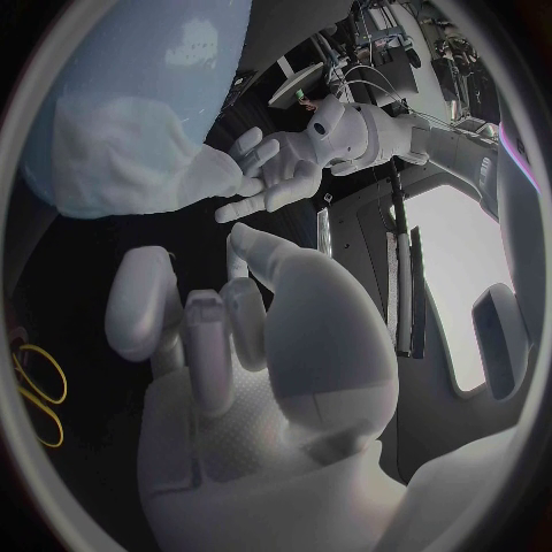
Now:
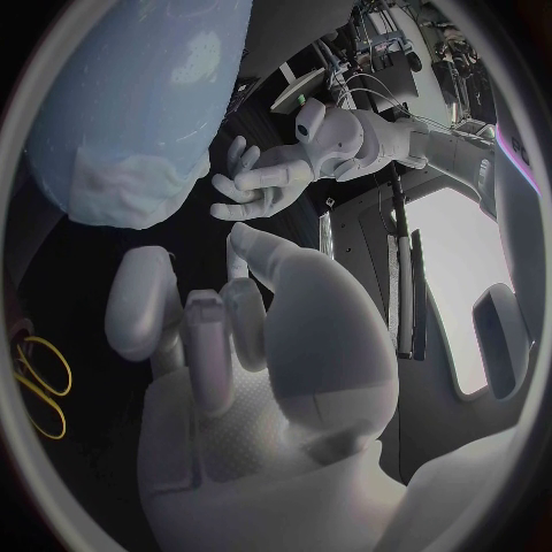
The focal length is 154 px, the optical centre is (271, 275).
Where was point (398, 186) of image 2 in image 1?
[397, 183]
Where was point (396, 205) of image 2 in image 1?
[395, 201]
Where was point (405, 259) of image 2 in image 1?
[404, 256]
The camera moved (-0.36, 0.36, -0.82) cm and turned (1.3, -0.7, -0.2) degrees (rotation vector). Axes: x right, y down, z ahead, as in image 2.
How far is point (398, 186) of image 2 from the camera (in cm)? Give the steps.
Match in image 1: (397, 183)
Lens distortion: too large to triangulate
Estimated depth ≈ 47.4 cm
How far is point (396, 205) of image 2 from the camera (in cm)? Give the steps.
Match in image 1: (395, 201)
Lens distortion: too large to triangulate
Estimated depth ≈ 48.5 cm
